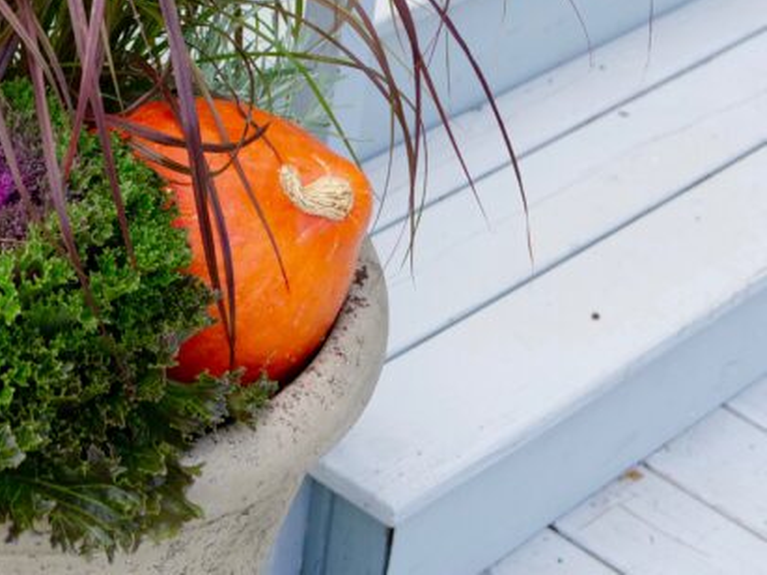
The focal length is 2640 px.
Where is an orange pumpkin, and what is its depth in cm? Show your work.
Pixel: (280, 219)
Edges: (239, 107), (292, 372)
Size in pixels = √((292 - 239)² + (372 - 107)²) = 270 px
True size ≈ 16.2 cm
Depth = focal length · true size / size in pixels = 2640 · 16.2 / 270 = 158.4 cm
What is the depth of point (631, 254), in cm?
207.3
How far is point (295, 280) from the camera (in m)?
1.577
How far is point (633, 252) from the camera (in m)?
2.075
